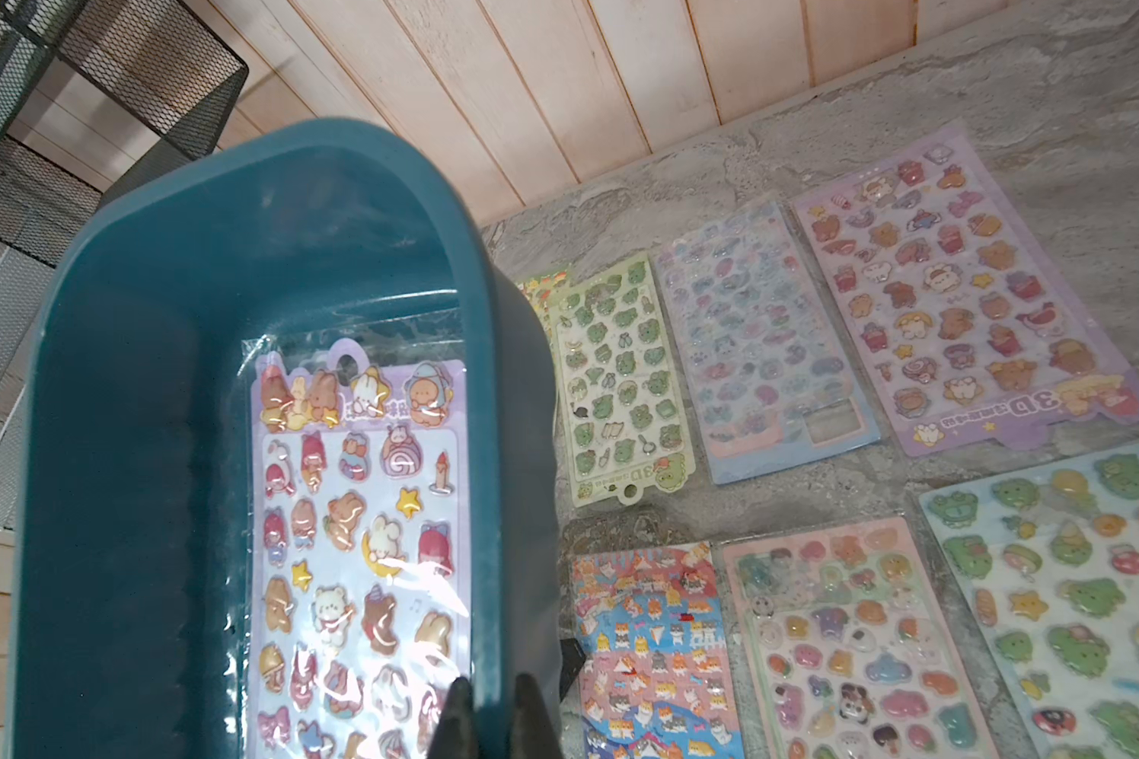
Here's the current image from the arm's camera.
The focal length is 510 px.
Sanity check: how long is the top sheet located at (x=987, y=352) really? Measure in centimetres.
19.7 cm
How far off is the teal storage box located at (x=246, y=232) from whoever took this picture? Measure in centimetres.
14.9 cm
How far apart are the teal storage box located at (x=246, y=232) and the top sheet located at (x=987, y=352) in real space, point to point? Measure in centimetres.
36.8 cm
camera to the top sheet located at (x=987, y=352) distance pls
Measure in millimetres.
281 mm
